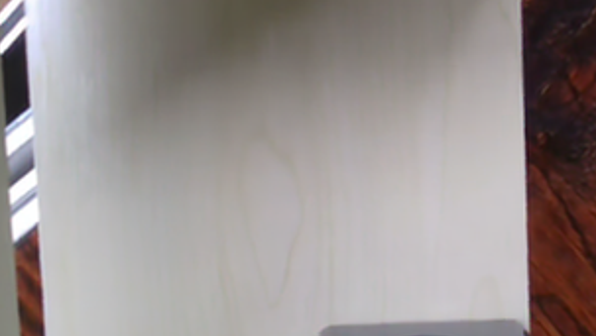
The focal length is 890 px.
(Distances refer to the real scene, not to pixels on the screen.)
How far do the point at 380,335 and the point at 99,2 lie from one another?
0.146m

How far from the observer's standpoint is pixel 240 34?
30.9 centimetres

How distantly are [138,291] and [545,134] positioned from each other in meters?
0.325

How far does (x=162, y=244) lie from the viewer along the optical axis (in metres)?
0.316

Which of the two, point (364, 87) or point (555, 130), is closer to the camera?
point (364, 87)

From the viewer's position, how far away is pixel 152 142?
1.032 feet

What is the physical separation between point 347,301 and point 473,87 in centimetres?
8.6

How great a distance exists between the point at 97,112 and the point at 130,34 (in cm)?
2.9

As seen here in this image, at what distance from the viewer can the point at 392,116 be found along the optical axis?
1.000 feet

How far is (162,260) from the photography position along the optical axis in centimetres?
31.6

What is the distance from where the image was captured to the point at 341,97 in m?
0.307

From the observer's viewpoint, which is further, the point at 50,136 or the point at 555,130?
the point at 555,130

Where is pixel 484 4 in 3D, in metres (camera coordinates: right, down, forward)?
(0.064, -0.056, 0.300)

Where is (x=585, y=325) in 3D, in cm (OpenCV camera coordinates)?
(18.6, 10.3, 55.8)

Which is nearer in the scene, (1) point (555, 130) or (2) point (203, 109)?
(2) point (203, 109)

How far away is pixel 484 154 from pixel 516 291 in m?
0.050

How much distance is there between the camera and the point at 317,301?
1.018 feet

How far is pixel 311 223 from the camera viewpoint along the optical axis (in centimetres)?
30.9

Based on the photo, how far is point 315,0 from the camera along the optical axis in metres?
0.306

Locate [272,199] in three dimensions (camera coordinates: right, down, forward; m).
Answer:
(-0.009, 0.011, 0.311)

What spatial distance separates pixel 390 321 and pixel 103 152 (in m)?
0.114
